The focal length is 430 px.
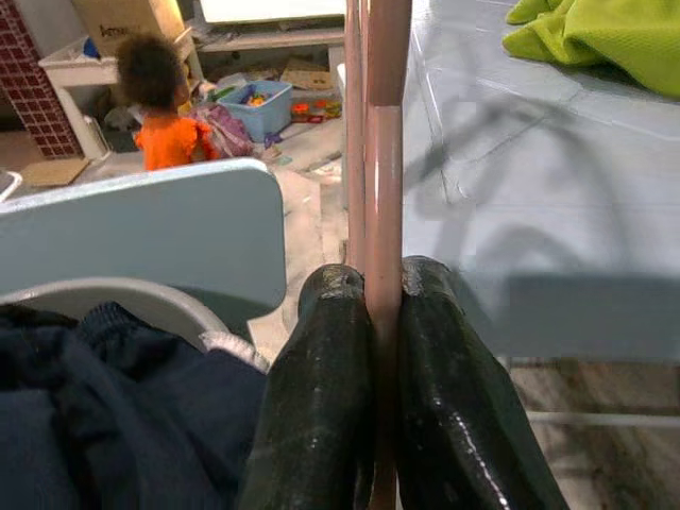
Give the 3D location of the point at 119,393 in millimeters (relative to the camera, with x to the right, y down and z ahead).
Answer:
(-134, 84, 258)

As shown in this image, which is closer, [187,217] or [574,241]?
[574,241]

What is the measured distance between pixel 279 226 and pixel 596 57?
0.310 m

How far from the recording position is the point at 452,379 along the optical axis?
0.197 ft

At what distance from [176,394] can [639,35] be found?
0.336m

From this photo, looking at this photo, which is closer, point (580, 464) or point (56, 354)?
point (56, 354)

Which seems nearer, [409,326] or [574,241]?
[409,326]

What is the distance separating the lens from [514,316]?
0.140m

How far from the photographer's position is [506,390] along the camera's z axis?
6.3 cm

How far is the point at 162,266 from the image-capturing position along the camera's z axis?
43.6 cm

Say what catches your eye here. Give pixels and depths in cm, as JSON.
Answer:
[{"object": "round basket", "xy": [137, 302], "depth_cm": 37.0}]

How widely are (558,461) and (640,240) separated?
85.3 centimetres

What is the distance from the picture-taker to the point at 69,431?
223 mm

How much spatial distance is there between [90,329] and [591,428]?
91.8cm

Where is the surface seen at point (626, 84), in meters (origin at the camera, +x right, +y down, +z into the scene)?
(0.159, -0.095, 0.241)

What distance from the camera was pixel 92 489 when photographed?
0.208m

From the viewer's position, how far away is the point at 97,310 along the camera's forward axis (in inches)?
14.00

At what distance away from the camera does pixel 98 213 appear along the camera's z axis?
39.8 cm
